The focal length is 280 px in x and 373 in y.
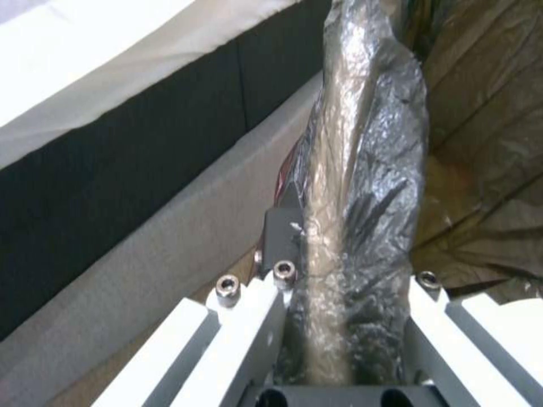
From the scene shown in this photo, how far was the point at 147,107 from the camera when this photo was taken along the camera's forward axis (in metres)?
0.307

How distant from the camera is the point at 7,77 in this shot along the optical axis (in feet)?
0.576

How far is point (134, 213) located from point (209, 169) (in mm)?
116

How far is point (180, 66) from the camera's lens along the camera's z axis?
32.1cm

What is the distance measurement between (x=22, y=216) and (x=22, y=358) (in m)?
0.139

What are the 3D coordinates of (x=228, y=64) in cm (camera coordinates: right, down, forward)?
(-6.0, -14.9, 37.8)

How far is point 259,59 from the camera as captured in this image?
423 mm

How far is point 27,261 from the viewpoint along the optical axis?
0.272 meters

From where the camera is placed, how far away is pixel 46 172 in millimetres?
254

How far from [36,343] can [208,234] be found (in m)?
0.233

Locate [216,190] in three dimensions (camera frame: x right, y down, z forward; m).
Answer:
(-0.085, -0.018, 0.420)

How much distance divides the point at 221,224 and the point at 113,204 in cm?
17.0

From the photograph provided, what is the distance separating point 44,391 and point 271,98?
451mm

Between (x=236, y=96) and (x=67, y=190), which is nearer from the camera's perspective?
(x=67, y=190)

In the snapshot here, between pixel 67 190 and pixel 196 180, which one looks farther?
pixel 196 180

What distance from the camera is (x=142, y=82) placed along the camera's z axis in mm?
279

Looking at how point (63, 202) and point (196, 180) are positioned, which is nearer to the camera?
point (63, 202)

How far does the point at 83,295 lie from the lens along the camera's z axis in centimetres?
33.1

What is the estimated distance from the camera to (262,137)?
469 millimetres

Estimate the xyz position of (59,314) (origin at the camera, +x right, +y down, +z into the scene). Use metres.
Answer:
(-0.252, 0.096, 0.316)

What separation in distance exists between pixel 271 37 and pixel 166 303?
0.361 metres
